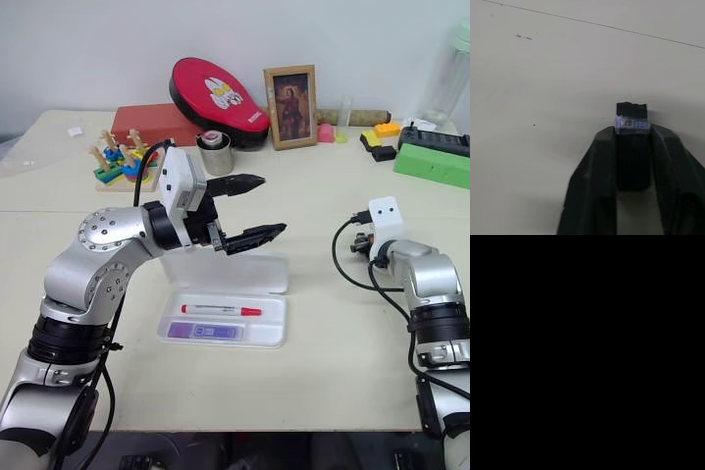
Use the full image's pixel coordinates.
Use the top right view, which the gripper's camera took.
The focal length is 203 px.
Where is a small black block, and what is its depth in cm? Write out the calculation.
Position in the image: (631, 145)
Opposite edges: (632, 104), (632, 189)
Apparent size = 189 - 104 = 85 px
Real size ~ 3.9 cm
Depth = focal length * real size / apparent size = 203 * 3.9 / 85 = 9.3 cm
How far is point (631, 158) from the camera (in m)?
0.088
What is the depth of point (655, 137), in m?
0.086
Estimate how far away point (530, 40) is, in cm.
13.4
